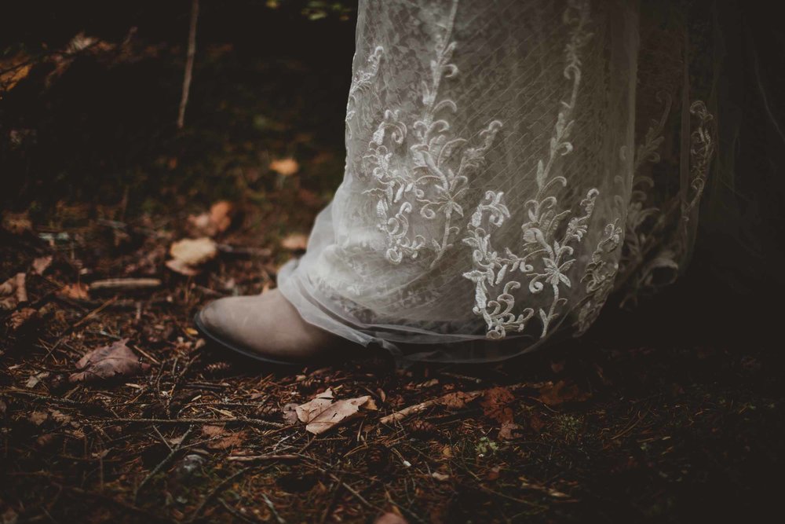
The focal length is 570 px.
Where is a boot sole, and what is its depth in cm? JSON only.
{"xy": [237, 347], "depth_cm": 54.9}
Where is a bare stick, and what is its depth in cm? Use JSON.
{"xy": [202, 421], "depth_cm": 47.3}
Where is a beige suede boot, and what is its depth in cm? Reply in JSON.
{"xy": [266, 330], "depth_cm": 54.8}
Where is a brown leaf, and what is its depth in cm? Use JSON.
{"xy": [108, 363], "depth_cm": 51.9}
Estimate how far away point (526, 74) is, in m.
0.44
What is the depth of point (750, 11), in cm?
45.8
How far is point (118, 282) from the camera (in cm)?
63.3
